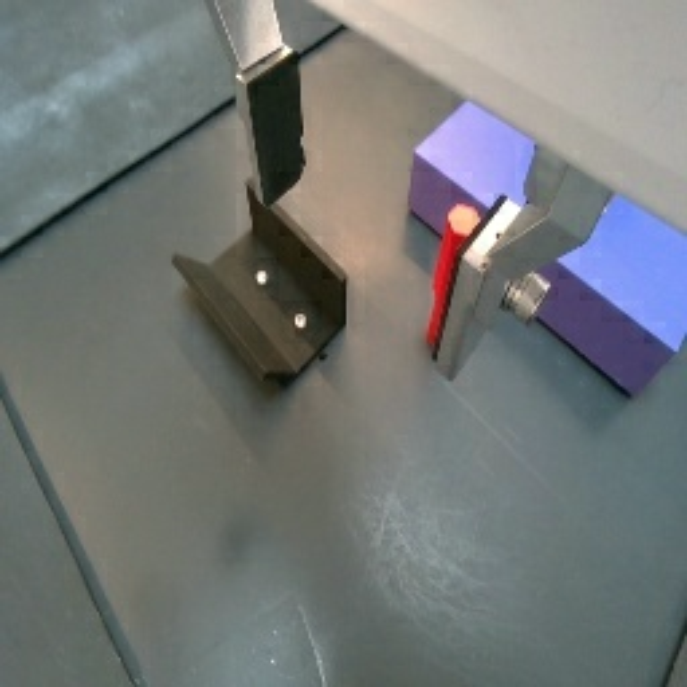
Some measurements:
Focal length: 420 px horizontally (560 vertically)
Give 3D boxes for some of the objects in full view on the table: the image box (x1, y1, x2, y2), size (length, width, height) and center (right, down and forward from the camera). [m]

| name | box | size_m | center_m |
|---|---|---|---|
| black metal bracket | [172, 185, 346, 381] | [0.121, 0.085, 0.046] | [-0.069, -0.034, 0.342] |

